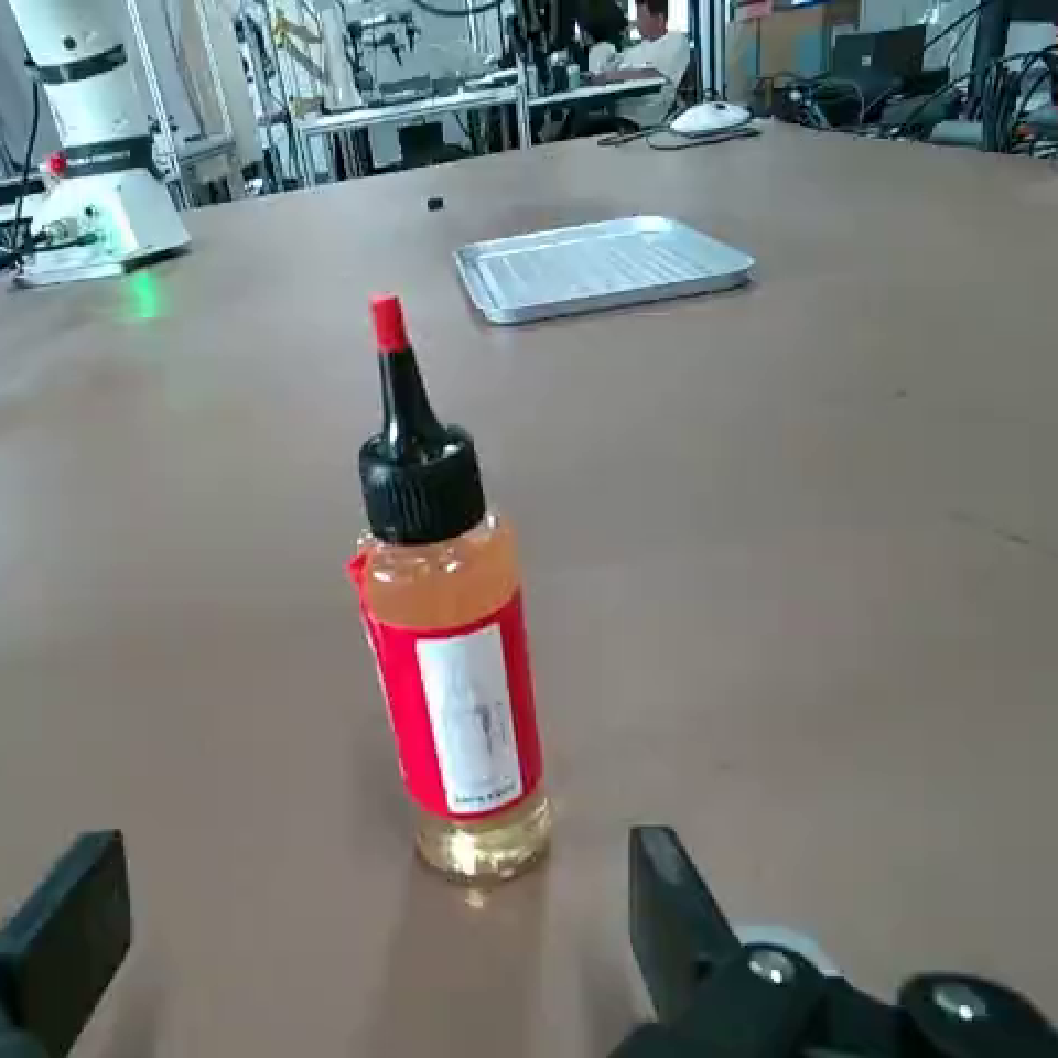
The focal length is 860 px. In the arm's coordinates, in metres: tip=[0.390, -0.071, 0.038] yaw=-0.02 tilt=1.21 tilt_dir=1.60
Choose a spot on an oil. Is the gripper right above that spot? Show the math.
Oil: at (452, 673)
Where the gripper would land: (422, 977)
Error right in the image ~ 0.016 m
Error up in the image ~ 0.020 m
Image right, in the arm's axes = (cos(yaw), sin(yaw)) = (cos(-0.02), sin(-0.02)) = (1.000, -0.020)
Image up, in the arm's axes = (-sin(yaw), cos(yaw)) = (0.020, 1.000)
Move = error right * image right + error up * image up = 0.016 * (1.000, -0.020) + 0.020 * (0.020, 1.000) = (0.016, 0.020) m
Goal = tip + move = (0.390, -0.071) + (0.016, 0.020) = (0.406, -0.051) m
Length of the move = sqrt(0.016**2 + 0.020**2) = 0.026 m
Lined up (within 0.02 m)? 0.026 >= 0.02, so no
